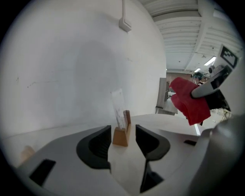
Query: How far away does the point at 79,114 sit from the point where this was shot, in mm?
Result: The point at 79,114 sits about 211mm away.
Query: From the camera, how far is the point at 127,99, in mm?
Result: It's about 414mm away.
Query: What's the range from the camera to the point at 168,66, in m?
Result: Close to 3.430m.
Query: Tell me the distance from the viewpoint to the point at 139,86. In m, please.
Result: Depth: 0.496m.
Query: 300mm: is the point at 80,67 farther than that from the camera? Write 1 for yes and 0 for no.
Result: 0
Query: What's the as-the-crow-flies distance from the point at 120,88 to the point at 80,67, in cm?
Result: It comes to 22.7cm.
